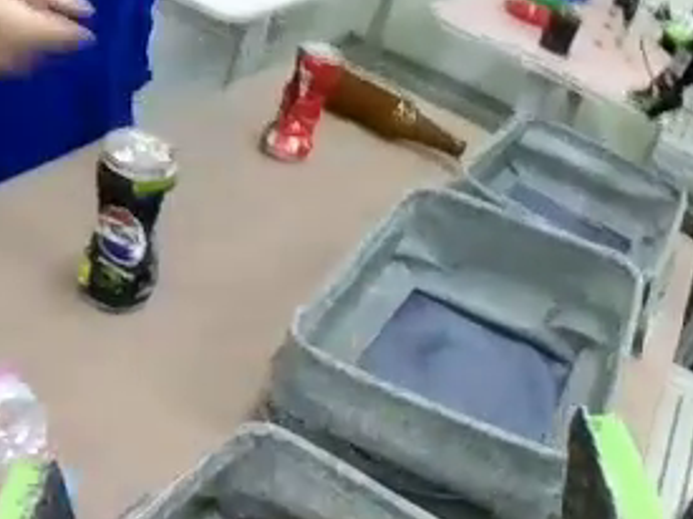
Given pixel 233,96 and pixel 414,273, the farther one from the lens is pixel 233,96.
The vector from pixel 343,119 to pixel 414,273 has a length of 33.5 cm.
The range from the camera to pixel 26,142 is 89.2 cm.
The depth of pixel 94,260 is 66.2 cm.
Looking through the camera, pixel 404,16 is about 351.9 cm away.
